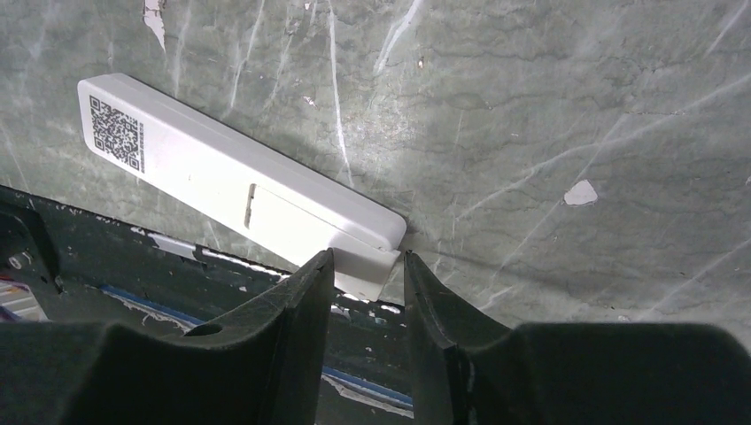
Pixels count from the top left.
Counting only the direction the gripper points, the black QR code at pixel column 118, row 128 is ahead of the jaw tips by 4.8 cm.
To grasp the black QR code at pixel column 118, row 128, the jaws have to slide left.
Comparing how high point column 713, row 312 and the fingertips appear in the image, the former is lower.
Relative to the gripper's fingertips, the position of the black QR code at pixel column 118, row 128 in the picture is higher.
